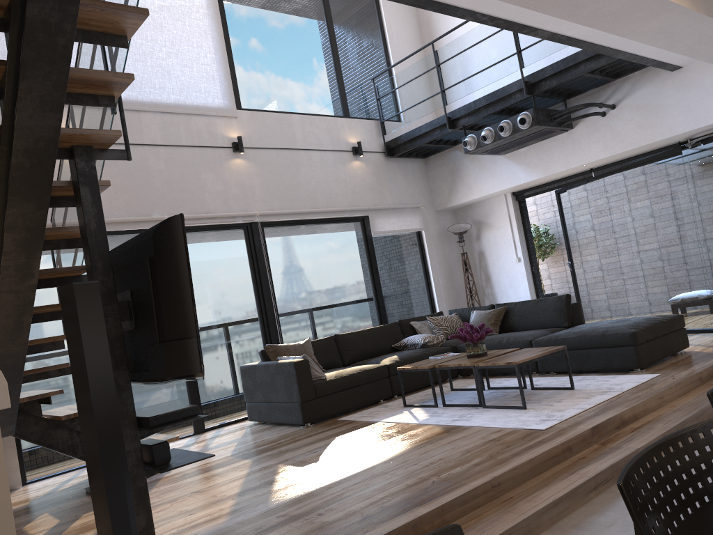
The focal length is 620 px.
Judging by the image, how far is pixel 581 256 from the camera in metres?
8.28

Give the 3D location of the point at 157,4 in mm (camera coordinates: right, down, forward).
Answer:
(-2049, -2797, 6341)

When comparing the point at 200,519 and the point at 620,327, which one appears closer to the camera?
the point at 200,519

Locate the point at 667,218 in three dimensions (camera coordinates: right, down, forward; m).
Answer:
(3.52, -0.66, 6.99)

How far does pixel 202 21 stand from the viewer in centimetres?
666

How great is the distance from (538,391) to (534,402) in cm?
43

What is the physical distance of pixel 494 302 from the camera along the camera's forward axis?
27.7 ft

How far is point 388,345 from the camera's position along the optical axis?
6.91 meters

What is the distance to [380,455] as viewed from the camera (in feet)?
12.8

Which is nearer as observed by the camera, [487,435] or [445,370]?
[487,435]

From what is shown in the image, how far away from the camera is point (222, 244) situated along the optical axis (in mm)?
6516

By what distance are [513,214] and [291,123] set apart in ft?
10.2

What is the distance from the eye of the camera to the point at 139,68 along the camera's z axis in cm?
612

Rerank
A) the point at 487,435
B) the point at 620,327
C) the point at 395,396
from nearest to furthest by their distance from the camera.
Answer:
the point at 487,435 → the point at 620,327 → the point at 395,396

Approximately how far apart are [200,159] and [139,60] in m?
1.11

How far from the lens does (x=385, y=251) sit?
7985mm

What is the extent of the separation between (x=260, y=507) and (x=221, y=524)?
24 cm

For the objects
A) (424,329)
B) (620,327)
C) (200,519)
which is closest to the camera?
(200,519)

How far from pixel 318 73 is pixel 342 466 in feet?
17.6

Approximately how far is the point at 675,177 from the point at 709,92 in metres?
1.21

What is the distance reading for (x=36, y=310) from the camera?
370 cm

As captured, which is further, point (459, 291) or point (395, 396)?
point (459, 291)

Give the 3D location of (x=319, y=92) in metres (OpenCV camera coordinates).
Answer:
(-0.46, -2.28, 7.65)
